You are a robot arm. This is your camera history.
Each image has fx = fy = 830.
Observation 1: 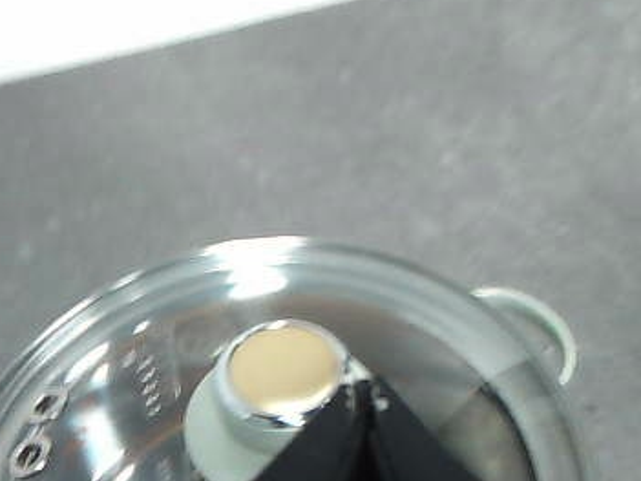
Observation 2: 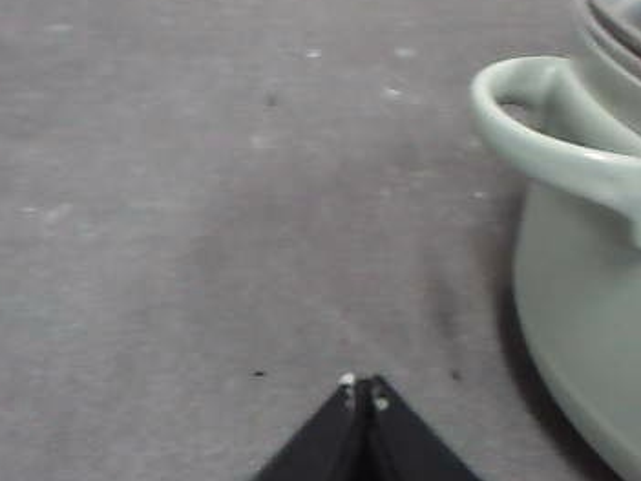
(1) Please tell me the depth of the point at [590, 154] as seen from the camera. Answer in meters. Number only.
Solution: 0.192
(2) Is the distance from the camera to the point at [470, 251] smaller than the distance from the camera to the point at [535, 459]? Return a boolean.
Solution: false
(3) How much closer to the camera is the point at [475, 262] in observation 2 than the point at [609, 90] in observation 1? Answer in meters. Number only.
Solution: 0.375
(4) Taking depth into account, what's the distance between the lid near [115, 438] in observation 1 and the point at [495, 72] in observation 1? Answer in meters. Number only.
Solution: 0.522
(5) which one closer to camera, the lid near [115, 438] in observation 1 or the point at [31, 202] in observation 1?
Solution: lid near [115, 438] in observation 1
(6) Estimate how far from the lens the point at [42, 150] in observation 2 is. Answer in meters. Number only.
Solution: 0.455
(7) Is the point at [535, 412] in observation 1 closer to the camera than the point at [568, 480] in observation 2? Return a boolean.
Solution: false
